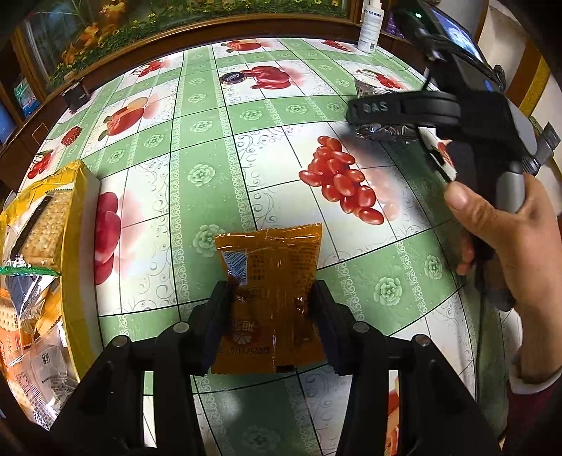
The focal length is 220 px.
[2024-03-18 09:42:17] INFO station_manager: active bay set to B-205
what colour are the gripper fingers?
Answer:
black
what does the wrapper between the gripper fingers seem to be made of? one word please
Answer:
plastic
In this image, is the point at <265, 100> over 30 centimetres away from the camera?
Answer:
no
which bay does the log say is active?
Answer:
the log says the active bay is B-205.
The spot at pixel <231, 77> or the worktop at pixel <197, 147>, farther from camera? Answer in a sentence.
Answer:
Seen from the camera, of the spot at pixel <231, 77> and the worktop at pixel <197, 147> the further one is the spot at pixel <231, 77>.
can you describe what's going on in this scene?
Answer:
a black two-fingered gripper is positioned around a shiny packet on a table with a fruit-patterned cover. a person's hand is holding a black handheld device on the right, and a yellow-edged container full of packaged items sits on the left. there's a white bottle near the far edge of the table.
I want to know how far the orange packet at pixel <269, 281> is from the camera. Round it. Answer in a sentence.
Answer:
From where the picture was taken, the orange packet at pixel <269, 281> is about 10 centimetres away.
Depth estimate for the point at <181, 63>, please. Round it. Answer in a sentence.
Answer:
The distance from the camera to the point at <181, 63> is 29 centimetres.
